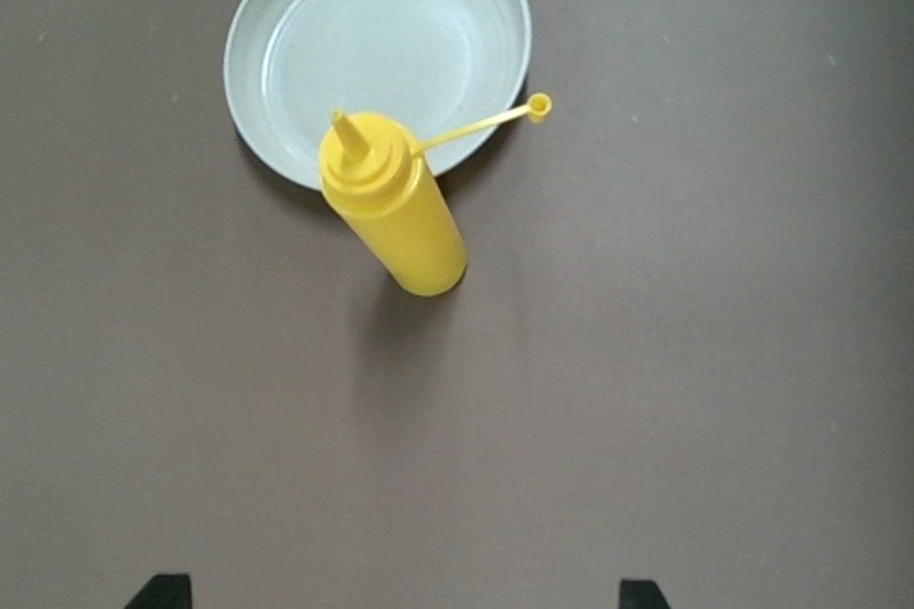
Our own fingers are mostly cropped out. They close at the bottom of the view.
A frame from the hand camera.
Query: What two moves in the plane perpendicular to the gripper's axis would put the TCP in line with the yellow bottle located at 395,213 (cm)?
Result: left 1.5, up 9.2
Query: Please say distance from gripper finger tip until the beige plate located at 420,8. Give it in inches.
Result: 16.4
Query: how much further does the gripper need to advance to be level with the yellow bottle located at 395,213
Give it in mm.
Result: 160
